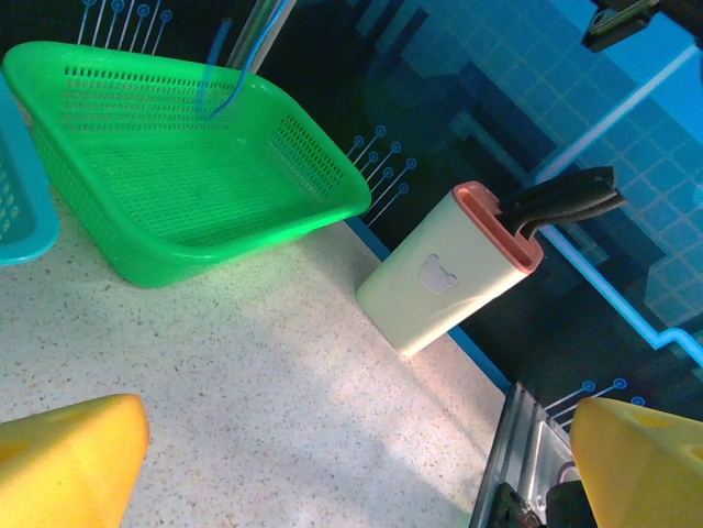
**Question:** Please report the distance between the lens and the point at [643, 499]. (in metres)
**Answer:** That's 0.072 meters.

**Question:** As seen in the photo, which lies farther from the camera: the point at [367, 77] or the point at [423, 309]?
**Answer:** I'd go with the point at [367, 77].

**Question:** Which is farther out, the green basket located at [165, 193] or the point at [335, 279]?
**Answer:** My answer is the point at [335, 279].

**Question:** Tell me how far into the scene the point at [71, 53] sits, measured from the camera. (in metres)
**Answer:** 0.401 meters or so.

